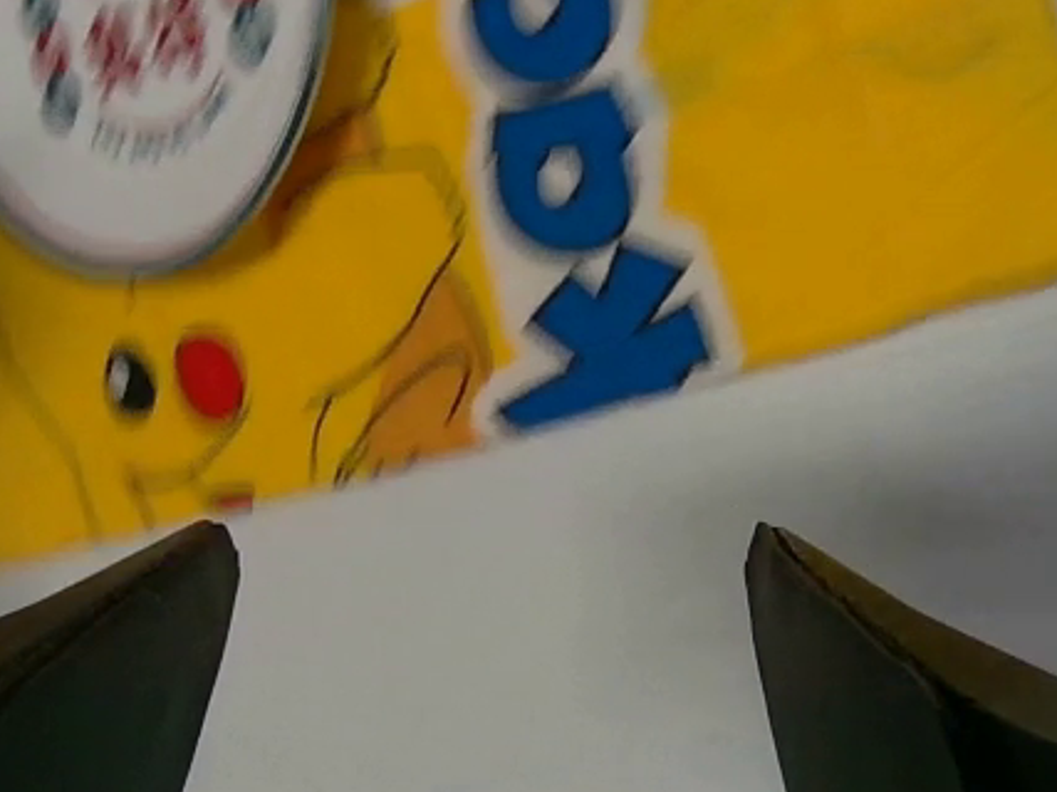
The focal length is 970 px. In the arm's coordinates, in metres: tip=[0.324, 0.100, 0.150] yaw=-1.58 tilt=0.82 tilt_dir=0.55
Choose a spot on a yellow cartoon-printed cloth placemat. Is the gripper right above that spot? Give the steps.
Yellow cartoon-printed cloth placemat: at (686, 107)
Where the gripper would land: (752, 413)
Offset right in the picture ≈ -0.021 m
Offset up in the picture ≈ 0.081 m
Picture right, in the arm's axes = (cos(yaw), sin(yaw)) = (cos(-1.58), sin(-1.58)) = (-0.009, -1.000)
Picture up, in the arm's axes = (-sin(yaw), cos(yaw)) = (1.000, -0.009)
Move = offset right * picture right + offset up * picture up = -0.021 * (-0.009, -1.000) + 0.081 * (1.000, -0.009) = (0.081, 0.020) m
Goal = tip + move = (0.324, 0.100) + (0.081, 0.020) = (0.405, 0.120) m
Length of the move = sqrt(0.081^2 + 0.020^2) = 0.083 m
Lined up (within 0.02 m)? 0.083 >= 0.02, so no
